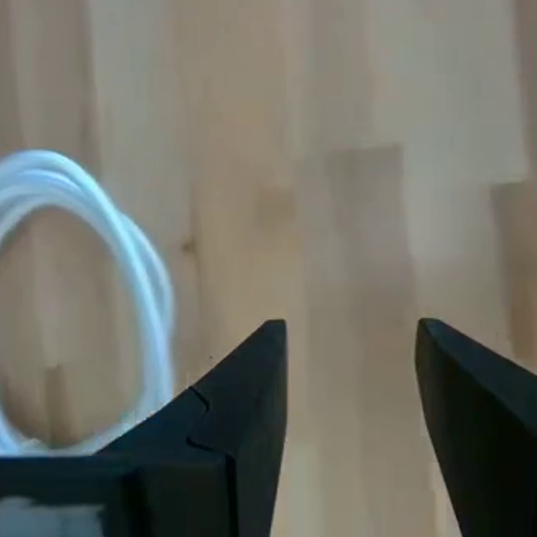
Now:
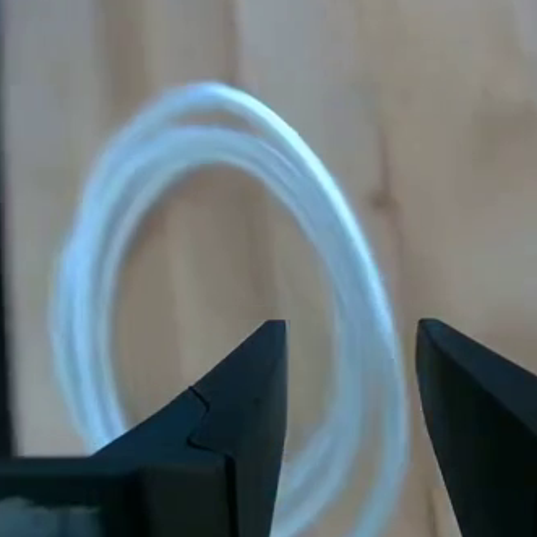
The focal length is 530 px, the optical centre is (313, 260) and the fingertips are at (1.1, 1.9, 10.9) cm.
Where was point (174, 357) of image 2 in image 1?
[36, 344]
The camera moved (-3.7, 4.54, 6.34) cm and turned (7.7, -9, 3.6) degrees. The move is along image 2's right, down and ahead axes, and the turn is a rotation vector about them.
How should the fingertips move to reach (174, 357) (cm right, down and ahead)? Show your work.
In image 1: (36, 344)
Lens distortion: small
Without the rotation = (36, 344) rotated by (-7.7, 9, -3.6) degrees = (136, 425)
Parallax in y = 425 - 357 = 68 px
Pixels from centre = 425 - 260 = 165 px
Depth = (focal length * move down - pixels from centre * move ahead) / parallax = (530 * 4.54 - 165 * 6.34) / 68 = (2406.2 - 1046.1) / 68 = 1360.1 / 68 = 20.0 cm
Right of the camera = (x - centre x) * depth / focal length = (174 - 313) * 20.0 / 530 = -5.2 cm
Down from the camera = (y - centre y) * depth / focal length = (357 - 260) * 20.0 / 530 = 3.7 cm
From the fingertips = (right, down, depth) - fingertips = (-5.2, 3.7, 20.0) - (1.1, 1.9, 10.9) = (-6.3, 1.8, 9.1) cm
Is that point where the fingertips would close? no
